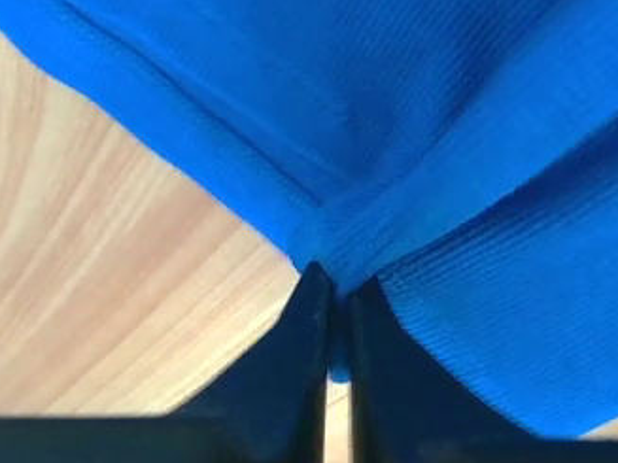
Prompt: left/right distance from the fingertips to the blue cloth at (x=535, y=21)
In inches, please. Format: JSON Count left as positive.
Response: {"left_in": -1.4}

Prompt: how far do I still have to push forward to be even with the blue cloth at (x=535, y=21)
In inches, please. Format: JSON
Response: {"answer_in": 1.1}

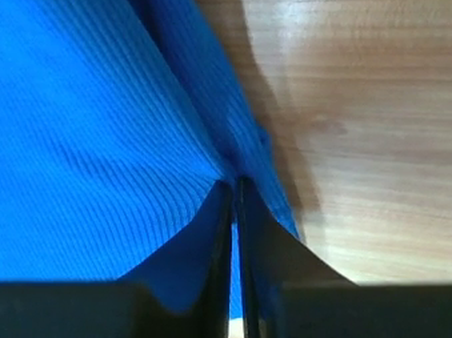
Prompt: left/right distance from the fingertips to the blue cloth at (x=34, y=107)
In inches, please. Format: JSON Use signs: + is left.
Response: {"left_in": 2.0}

